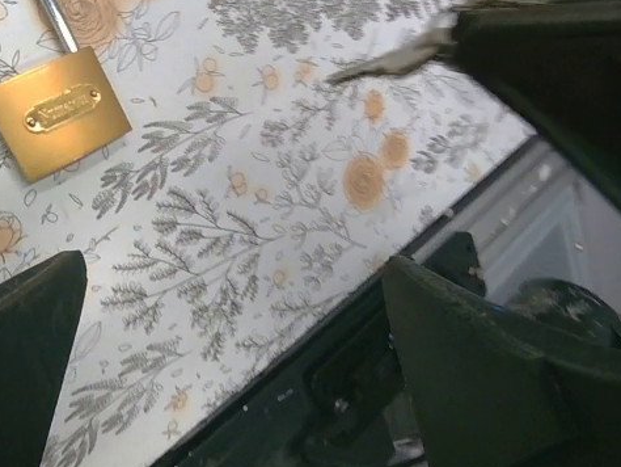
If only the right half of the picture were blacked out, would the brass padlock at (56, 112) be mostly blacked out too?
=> no
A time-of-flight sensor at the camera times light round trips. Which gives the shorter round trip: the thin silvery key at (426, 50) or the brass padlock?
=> the thin silvery key
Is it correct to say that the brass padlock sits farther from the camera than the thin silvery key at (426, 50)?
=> yes
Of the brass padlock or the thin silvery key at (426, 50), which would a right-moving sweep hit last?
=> the thin silvery key
